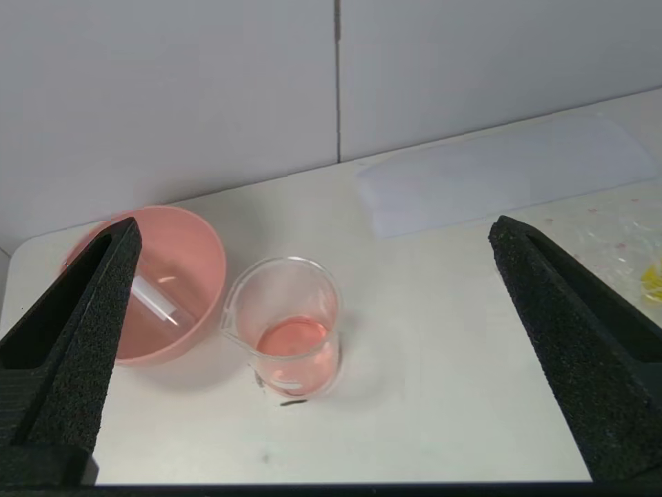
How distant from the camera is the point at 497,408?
374 millimetres

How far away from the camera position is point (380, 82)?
17.62 inches

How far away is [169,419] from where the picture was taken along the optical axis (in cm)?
37.3

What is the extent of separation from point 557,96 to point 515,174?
0.118 metres

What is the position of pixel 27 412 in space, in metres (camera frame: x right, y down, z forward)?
(-0.045, 0.024, 0.061)

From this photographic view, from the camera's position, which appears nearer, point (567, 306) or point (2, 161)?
point (567, 306)

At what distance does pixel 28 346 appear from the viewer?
0.241 ft

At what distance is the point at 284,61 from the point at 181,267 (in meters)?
0.219

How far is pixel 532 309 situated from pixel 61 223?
0.503m

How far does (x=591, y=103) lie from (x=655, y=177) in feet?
0.401

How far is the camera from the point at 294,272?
1.111ft

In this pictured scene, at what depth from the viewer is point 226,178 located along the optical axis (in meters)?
0.491

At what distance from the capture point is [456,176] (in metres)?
0.500

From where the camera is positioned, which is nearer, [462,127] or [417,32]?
[417,32]

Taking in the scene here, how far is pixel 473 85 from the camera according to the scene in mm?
484

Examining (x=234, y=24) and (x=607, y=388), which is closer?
(x=607, y=388)

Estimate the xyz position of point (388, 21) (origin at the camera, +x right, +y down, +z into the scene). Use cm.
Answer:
(5.0, -19.9, 39.5)
